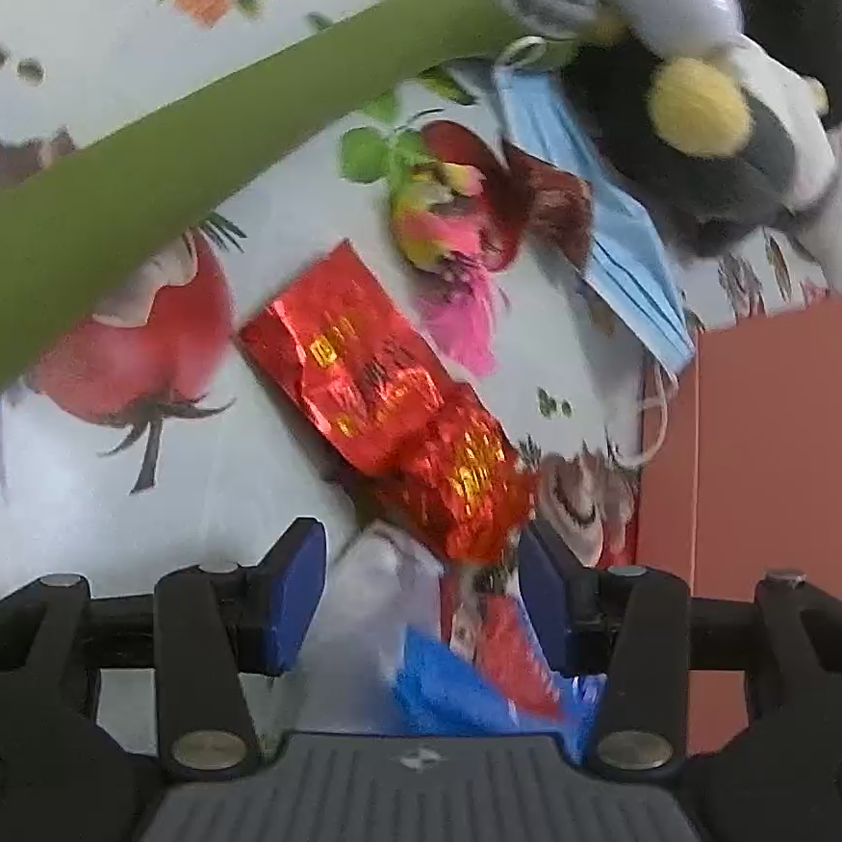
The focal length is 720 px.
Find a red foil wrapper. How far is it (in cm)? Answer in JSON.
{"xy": [331, 340], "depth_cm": 21.0}
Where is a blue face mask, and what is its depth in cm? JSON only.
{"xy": [625, 269], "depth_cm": 36.3}
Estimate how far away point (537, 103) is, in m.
0.353
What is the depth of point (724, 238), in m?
0.455
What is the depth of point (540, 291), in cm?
32.5
